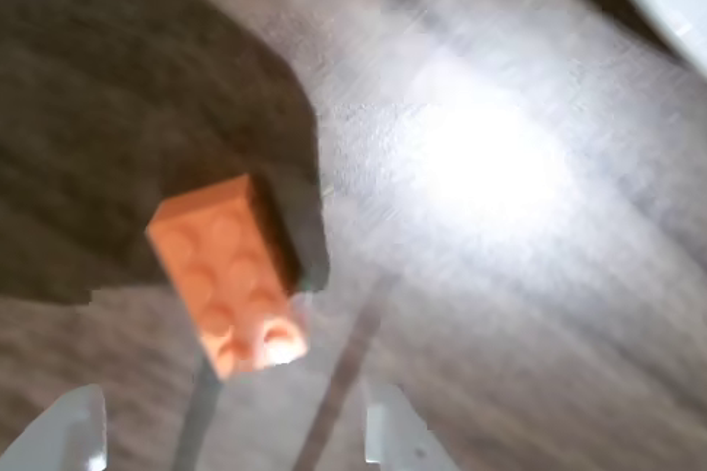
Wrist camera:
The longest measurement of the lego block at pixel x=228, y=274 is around 1.4 inches.
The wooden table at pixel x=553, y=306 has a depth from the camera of 4.3 inches.
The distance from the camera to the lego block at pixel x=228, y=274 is 3.4 inches.
